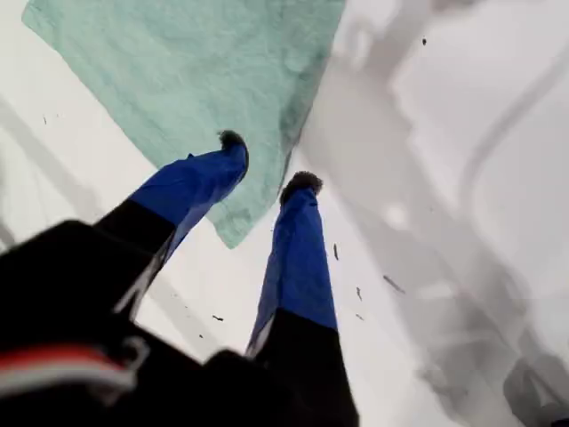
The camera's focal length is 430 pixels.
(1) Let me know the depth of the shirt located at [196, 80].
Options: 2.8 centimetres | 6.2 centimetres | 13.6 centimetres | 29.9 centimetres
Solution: 29.9 centimetres
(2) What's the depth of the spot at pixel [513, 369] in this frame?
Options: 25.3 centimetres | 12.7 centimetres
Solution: 25.3 centimetres
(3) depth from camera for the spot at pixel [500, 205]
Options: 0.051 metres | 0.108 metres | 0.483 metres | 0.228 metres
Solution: 0.228 metres
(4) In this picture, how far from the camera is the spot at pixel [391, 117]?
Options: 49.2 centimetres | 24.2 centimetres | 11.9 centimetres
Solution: 24.2 centimetres
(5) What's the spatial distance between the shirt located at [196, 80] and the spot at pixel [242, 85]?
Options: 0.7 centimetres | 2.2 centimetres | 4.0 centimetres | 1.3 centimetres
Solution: 4.0 centimetres
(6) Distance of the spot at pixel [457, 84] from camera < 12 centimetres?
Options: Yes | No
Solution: No
